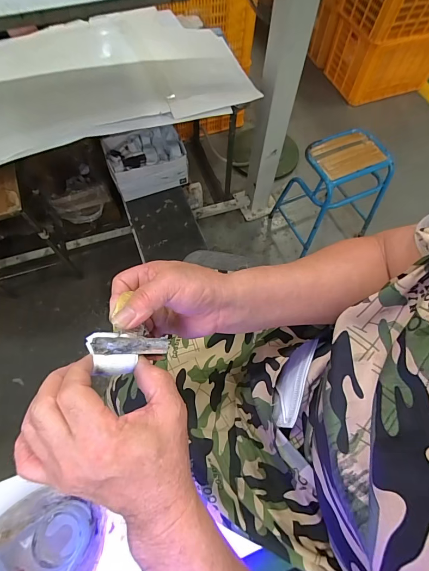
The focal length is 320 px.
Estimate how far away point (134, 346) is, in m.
0.281
